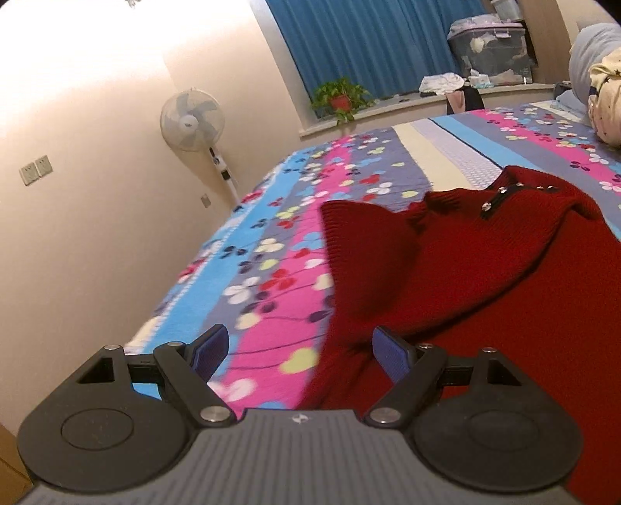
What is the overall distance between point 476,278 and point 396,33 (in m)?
2.464

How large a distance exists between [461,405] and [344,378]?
0.221m

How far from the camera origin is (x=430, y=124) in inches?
43.47

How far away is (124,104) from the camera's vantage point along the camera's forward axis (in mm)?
1350

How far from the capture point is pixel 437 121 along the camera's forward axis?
3.701 feet

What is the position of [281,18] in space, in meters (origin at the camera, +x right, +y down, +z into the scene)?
(-0.173, -2.109, 1.862)

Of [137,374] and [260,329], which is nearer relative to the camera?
[137,374]

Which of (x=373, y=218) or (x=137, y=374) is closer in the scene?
(x=137, y=374)

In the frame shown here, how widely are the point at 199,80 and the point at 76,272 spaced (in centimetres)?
153.8

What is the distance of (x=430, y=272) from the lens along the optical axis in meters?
0.348

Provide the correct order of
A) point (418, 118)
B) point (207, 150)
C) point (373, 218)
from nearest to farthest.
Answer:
point (373, 218), point (418, 118), point (207, 150)

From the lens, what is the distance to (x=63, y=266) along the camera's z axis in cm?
97.6

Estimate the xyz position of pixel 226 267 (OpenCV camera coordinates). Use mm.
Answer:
(-164, 15, 618)

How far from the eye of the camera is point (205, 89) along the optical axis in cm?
173.1

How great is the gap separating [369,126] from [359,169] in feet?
3.627

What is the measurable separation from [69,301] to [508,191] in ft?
4.993

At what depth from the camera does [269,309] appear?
1.448ft

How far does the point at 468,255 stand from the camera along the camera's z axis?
0.344m

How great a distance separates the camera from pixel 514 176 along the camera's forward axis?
380 millimetres

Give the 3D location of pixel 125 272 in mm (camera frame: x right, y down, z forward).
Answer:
(-921, 62, 1312)

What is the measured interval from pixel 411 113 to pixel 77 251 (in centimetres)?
209.6

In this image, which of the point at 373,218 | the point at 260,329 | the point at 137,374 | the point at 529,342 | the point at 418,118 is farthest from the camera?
the point at 418,118

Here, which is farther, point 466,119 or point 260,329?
point 466,119
